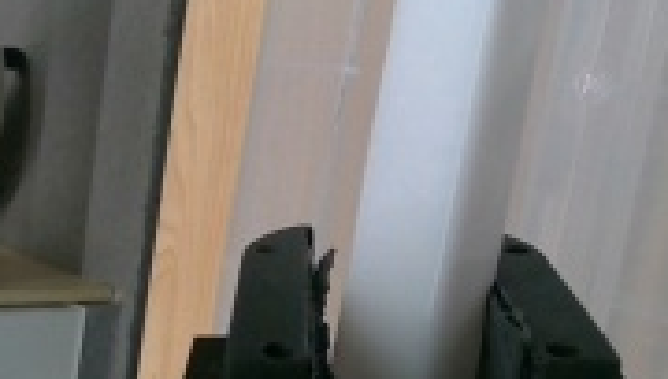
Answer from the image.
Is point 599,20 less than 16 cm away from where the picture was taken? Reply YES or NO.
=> NO
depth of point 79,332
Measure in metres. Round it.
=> 1.51 m
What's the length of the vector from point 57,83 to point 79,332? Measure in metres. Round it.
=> 0.58 m
